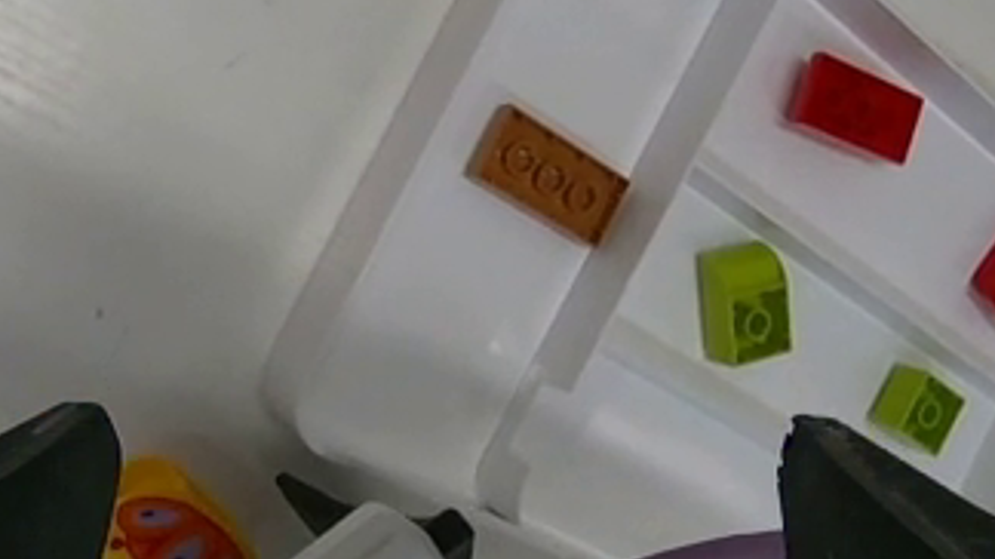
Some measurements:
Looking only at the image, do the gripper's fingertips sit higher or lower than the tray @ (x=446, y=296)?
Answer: In the image, the gripper's fingertips appear lower than the tray @ (x=446, y=296).
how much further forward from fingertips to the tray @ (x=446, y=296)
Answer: Looks like 22.1 centimetres.
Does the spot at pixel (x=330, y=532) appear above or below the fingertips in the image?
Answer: In the image, the spot at pixel (x=330, y=532) is below the fingertips.
